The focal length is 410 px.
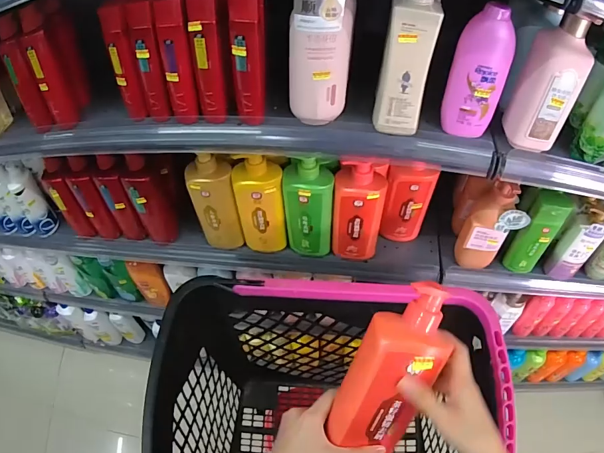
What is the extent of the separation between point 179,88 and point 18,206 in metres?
0.589

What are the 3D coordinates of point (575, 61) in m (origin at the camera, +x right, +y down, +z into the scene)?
(0.330, -0.225, 0.401)

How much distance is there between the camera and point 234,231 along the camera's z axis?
2.630ft

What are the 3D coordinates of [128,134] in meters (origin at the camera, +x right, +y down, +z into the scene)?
(-0.292, -0.158, 0.626)

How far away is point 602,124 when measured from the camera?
18.06 inches

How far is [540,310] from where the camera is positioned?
92.8 centimetres

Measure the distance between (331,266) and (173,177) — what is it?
38.7 centimetres

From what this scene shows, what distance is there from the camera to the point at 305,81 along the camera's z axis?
0.502 meters

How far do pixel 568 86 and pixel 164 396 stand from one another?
2.449ft

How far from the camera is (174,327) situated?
24.99 inches

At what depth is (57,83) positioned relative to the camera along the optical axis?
0.555 metres

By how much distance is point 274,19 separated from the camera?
0.504m

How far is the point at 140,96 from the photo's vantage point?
0.560 meters

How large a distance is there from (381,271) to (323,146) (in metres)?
0.350

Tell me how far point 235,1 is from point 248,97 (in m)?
0.140

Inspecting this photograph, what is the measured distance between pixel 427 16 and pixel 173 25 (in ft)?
1.004

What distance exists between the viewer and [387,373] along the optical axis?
1.176 ft

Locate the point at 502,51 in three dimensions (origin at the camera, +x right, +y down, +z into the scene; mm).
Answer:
(240, -231, 438)
